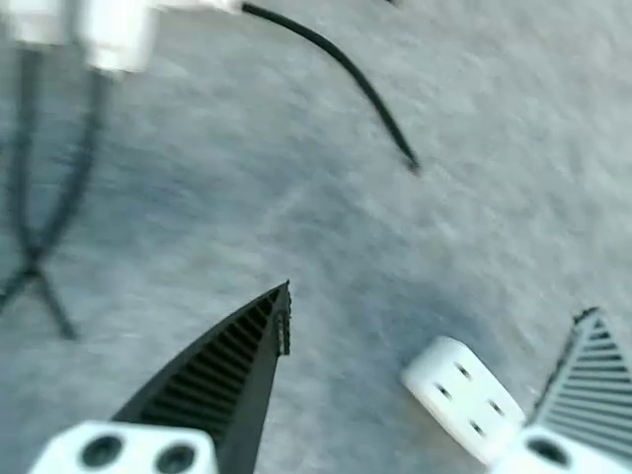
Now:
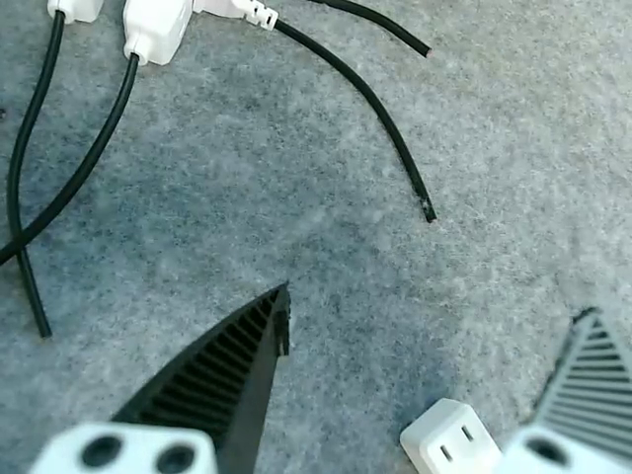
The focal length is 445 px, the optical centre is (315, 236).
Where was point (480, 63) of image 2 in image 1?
out of view
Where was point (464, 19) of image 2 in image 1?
out of view
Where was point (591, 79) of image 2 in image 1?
out of view
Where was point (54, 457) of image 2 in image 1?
on the gripper
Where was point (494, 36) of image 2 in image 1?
out of view
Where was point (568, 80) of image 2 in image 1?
out of view
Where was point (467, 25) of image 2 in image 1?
out of view
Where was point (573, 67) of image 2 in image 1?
out of view
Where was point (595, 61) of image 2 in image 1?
out of view
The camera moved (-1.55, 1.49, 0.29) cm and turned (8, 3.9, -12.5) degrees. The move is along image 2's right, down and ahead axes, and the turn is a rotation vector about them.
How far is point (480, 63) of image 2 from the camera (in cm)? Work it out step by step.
Same point in image 1: out of view, so can't triangulate
Estimated depth ~ 21.0 cm
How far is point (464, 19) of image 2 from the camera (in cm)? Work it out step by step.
Same point in image 1: out of view, so can't triangulate
Estimated depth ~ 21.9 cm
